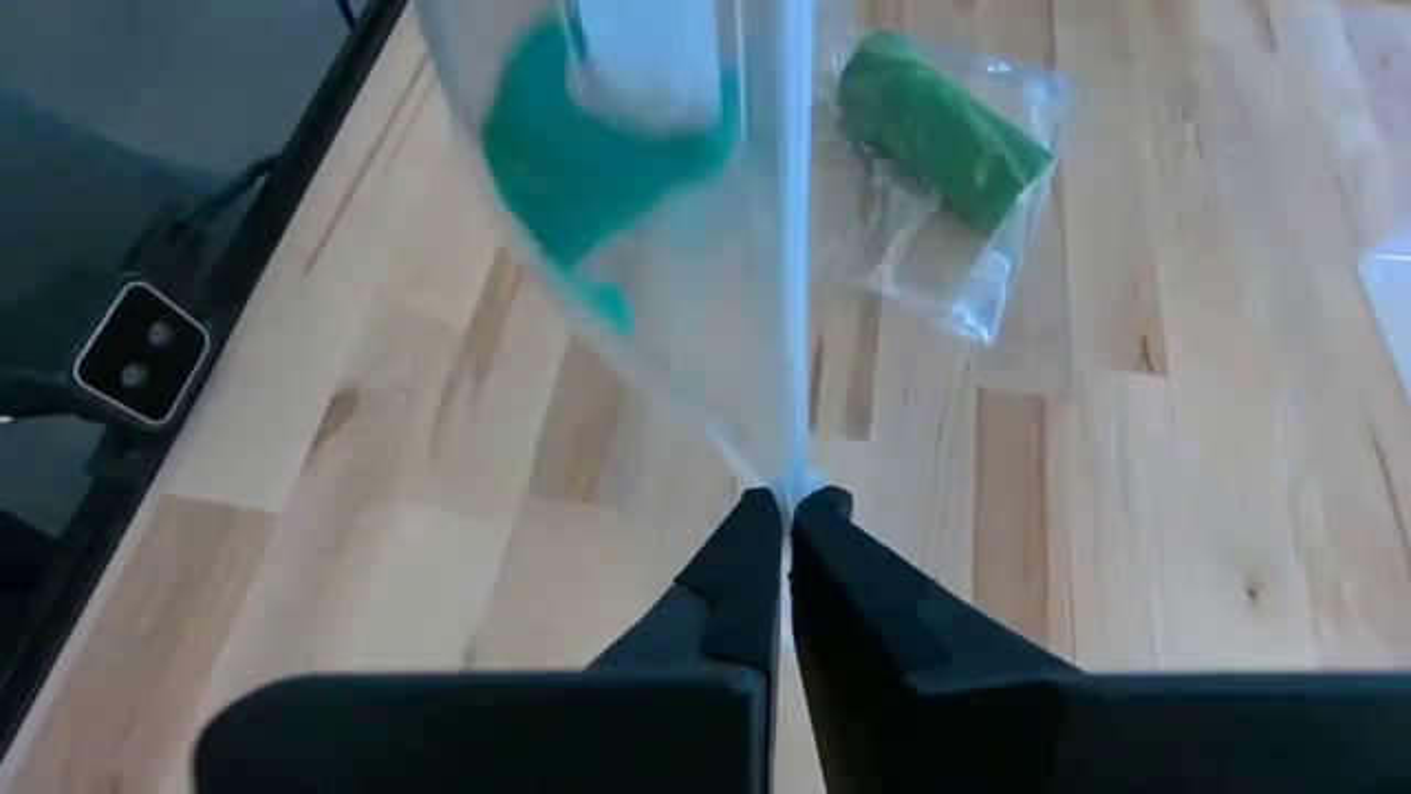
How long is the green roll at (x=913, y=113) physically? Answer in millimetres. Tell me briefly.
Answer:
101 millimetres end to end.
